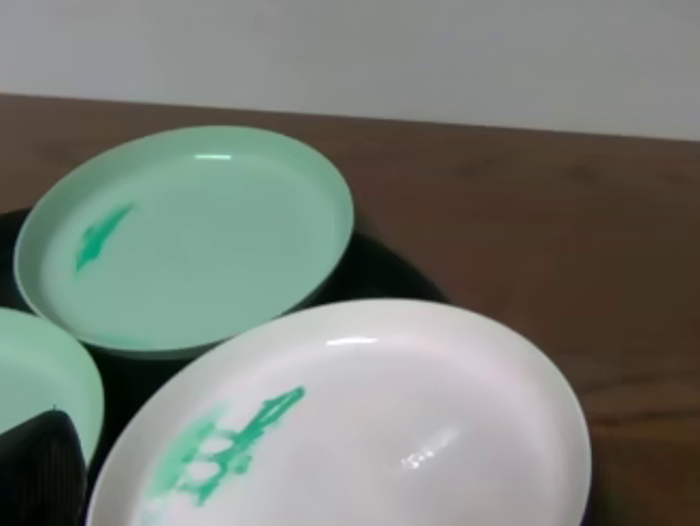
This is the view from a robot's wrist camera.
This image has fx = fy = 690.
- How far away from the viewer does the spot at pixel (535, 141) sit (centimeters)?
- 56 cm.
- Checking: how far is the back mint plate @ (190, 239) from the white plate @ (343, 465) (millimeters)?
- 183 mm.
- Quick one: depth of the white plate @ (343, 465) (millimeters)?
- 286 mm.
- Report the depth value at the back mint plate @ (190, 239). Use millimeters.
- 412 mm.
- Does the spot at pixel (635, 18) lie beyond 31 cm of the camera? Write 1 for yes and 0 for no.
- 1
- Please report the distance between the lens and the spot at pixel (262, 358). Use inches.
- 13 in.
